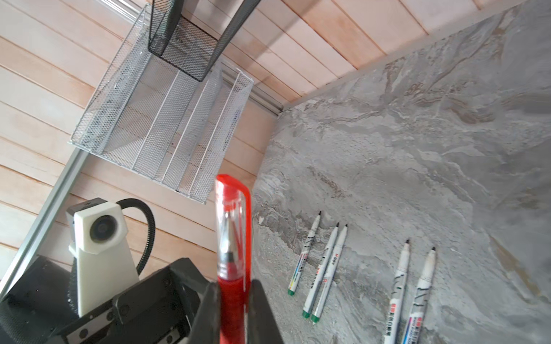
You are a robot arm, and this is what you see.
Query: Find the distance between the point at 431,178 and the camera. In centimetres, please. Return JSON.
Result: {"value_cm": 32.3}
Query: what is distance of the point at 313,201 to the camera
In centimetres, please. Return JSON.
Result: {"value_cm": 47.5}
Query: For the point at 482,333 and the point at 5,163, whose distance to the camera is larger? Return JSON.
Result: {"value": "point at 5,163"}
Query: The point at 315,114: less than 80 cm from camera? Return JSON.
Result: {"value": true}
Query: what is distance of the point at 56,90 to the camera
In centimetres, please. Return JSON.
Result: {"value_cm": 48.8}
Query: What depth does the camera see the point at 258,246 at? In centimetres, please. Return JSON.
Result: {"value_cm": 56.6}
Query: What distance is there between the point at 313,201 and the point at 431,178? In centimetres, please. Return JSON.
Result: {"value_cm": 19.5}
